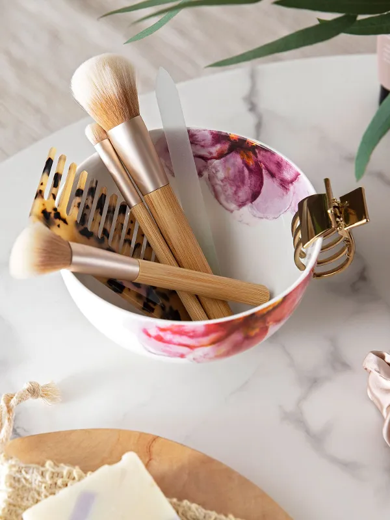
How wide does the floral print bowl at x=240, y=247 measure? 13.6 centimeters
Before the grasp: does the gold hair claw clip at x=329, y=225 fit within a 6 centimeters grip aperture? yes
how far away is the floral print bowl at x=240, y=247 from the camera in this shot 56.2 centimeters
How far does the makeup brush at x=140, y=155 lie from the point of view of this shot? 51.4 centimeters
